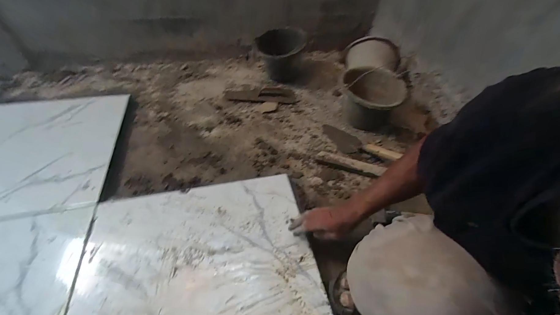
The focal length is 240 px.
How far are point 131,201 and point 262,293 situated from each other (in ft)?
1.327

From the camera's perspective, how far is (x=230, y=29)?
3.723 feet

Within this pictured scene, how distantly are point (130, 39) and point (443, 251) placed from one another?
1371 mm

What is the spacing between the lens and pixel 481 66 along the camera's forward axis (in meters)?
0.808

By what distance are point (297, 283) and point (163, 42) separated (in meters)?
1.181

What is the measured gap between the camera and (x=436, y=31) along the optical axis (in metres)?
0.953

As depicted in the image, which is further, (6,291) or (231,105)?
(231,105)

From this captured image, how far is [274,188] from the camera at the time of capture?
683 mm

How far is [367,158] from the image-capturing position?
32.12 inches

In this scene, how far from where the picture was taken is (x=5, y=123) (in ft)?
2.627

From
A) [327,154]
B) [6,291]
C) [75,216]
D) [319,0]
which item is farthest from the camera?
[319,0]

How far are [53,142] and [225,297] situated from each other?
2.256ft

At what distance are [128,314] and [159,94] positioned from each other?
2.610 ft

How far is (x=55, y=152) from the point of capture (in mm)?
691

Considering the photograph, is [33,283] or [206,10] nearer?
[33,283]

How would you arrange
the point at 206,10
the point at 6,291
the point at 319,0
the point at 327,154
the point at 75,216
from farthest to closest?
1. the point at 206,10
2. the point at 319,0
3. the point at 327,154
4. the point at 75,216
5. the point at 6,291

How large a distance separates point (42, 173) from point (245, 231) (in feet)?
1.899

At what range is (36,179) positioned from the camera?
64.0cm

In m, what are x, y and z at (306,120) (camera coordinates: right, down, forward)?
(0.105, -0.145, 0.948)

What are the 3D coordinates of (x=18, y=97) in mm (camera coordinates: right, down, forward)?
(-998, -229, 922)

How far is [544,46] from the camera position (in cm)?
68.9

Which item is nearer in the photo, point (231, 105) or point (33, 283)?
point (33, 283)

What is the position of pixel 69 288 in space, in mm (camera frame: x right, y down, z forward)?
(-430, 268, 492)
